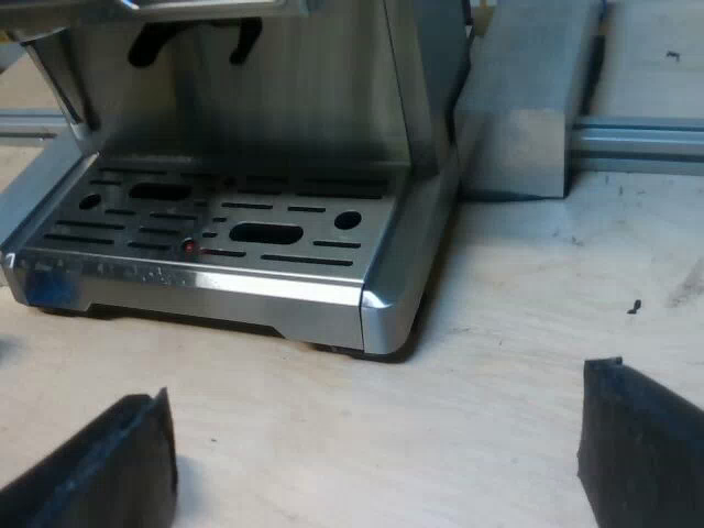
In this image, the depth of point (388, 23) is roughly 41.1 cm.
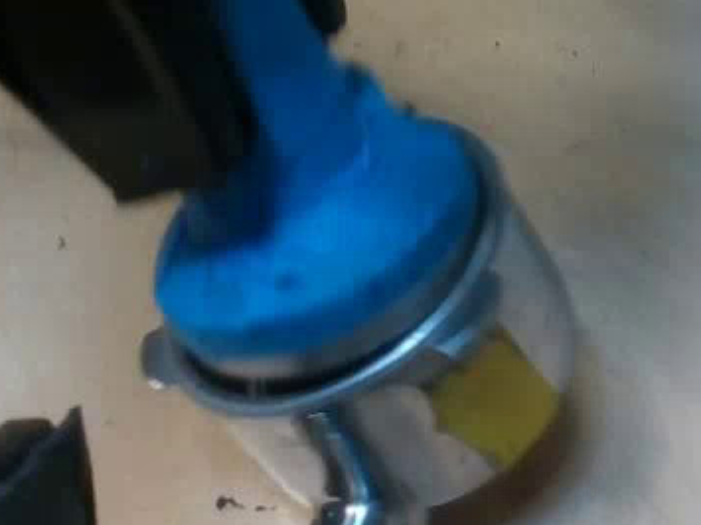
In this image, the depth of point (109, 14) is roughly 13.6 cm.
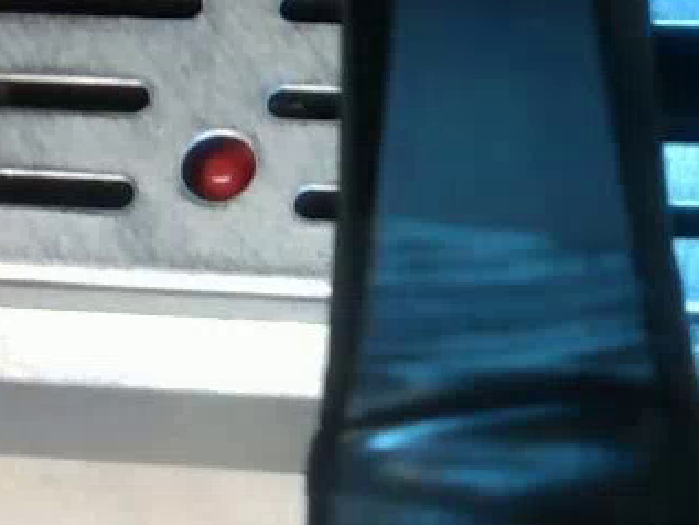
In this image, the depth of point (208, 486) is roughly 24.8 cm.
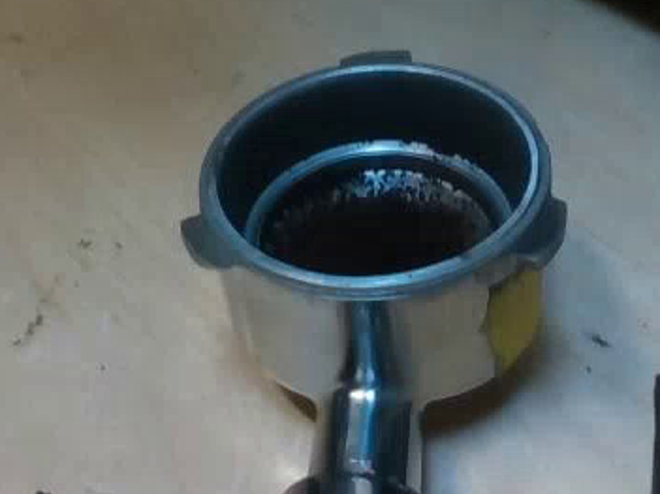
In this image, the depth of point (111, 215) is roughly 24.5 cm.
